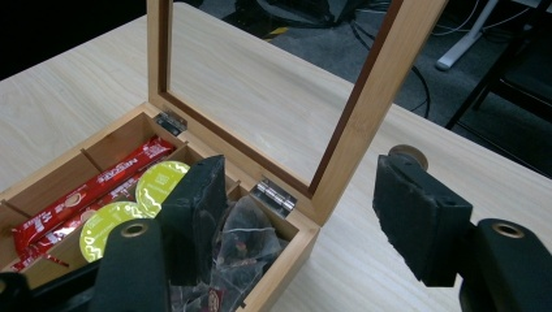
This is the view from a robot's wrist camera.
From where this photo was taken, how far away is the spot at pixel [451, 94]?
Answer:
134.8 centimetres.
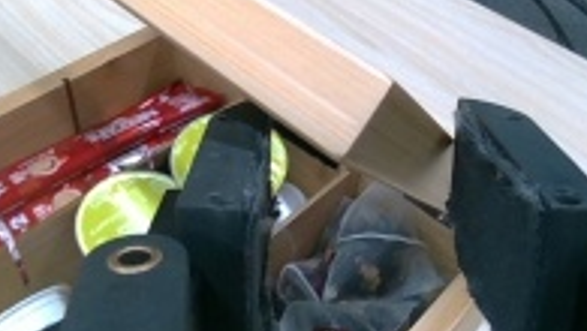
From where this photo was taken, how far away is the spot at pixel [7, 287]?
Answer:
27.8 centimetres.
